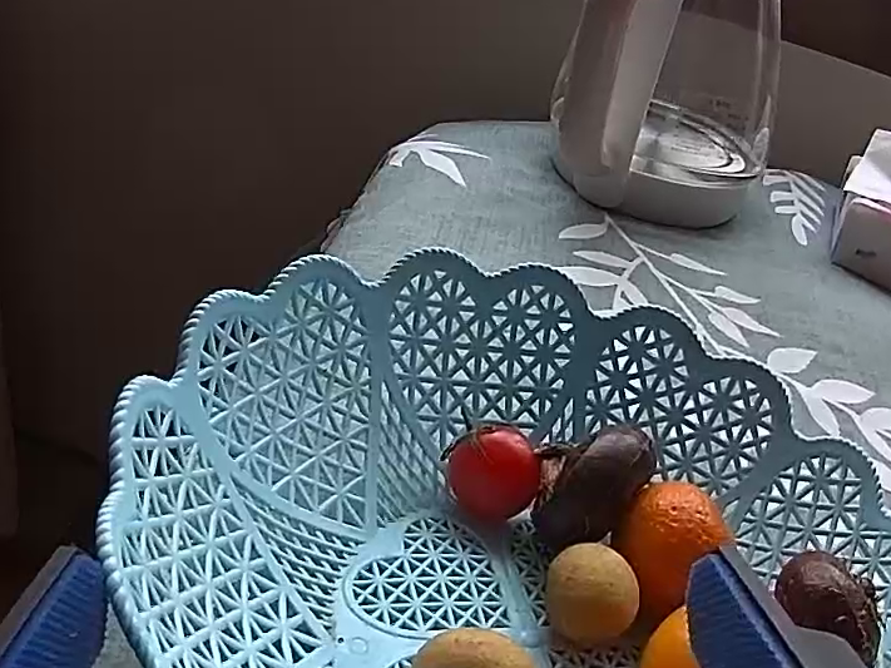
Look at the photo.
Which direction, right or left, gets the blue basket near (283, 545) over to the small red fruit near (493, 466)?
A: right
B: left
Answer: A: right
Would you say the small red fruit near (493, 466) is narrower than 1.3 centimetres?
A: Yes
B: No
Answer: B: No
